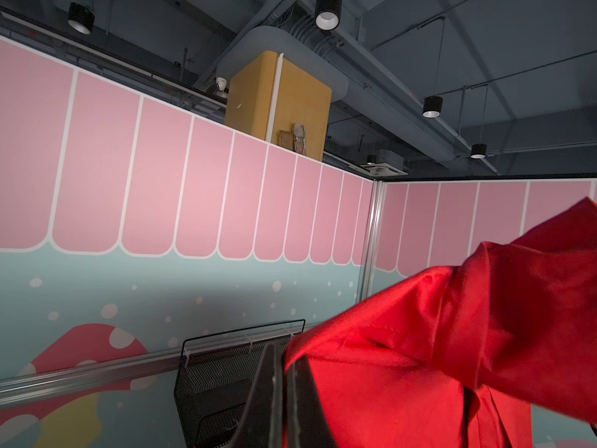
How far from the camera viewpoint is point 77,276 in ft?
1.439

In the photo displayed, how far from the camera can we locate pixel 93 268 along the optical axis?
45.3cm

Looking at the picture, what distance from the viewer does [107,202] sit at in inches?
17.97

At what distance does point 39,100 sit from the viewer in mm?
379

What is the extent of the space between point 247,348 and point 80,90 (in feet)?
2.060

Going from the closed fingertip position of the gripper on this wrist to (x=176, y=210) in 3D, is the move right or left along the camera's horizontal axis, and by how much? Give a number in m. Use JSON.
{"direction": "left", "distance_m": 0.268}

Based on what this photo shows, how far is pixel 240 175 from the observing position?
0.635 m

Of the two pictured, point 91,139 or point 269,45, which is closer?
point 91,139

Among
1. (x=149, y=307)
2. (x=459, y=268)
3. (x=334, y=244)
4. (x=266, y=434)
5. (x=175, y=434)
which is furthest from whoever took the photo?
(x=334, y=244)

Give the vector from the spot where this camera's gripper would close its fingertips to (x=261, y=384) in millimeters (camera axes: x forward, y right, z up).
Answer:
(-22, -5, 4)

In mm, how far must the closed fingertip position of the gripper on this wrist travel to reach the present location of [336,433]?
60

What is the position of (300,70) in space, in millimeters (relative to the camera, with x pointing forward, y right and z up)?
(2061, 15, 1196)

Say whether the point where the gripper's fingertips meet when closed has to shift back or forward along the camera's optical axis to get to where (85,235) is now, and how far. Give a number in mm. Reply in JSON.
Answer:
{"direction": "forward", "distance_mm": 344}

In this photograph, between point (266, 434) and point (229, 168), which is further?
point (229, 168)

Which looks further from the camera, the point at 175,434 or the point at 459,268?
the point at 175,434

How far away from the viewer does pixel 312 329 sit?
10.8cm

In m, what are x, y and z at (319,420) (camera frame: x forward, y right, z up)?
(0.064, 0.005, -0.046)

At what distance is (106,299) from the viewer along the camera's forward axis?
473 mm

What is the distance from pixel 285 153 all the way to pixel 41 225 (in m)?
0.547

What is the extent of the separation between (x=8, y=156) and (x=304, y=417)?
0.568 metres

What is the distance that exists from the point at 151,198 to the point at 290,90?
71.44 inches

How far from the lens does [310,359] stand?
12.8 centimetres

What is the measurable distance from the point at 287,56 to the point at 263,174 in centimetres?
168.7

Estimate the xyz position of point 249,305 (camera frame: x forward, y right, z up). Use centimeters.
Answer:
(69.6, -13.9, -21.1)

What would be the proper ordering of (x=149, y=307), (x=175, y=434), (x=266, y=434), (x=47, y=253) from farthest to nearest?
1. (x=175, y=434)
2. (x=149, y=307)
3. (x=47, y=253)
4. (x=266, y=434)

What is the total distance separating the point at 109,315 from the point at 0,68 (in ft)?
1.384

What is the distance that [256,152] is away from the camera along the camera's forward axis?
66.0 centimetres
